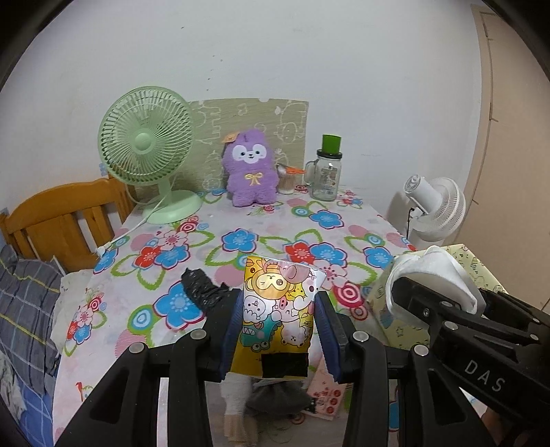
Q1. Cropping slivers off the image's upper edge, which object is lost sooner, the yellow cartoon-printed soft pack at (279, 291) or the purple plush at (247, 160)?
A1. The purple plush

Q2. If the photo is rotated 180 degrees, on which side of the white fan at (440, 199) does the yellow cartoon-printed soft pack at (279, 291) appear, right or left?
A2. Right

Q3. Putting the purple plush at (247, 160) and the white fan at (440, 199) in a lunchbox without changing their sideways order in the image, on which side does the white fan at (440, 199) end up: left or right?
A3. Right

Q4. For the white fan at (440, 199) and the yellow cartoon-printed soft pack at (279, 291) to be equally far from the camera by moving only the yellow cartoon-printed soft pack at (279, 291), should the yellow cartoon-printed soft pack at (279, 291) go toward the camera or away from the camera?
A4. Away from the camera

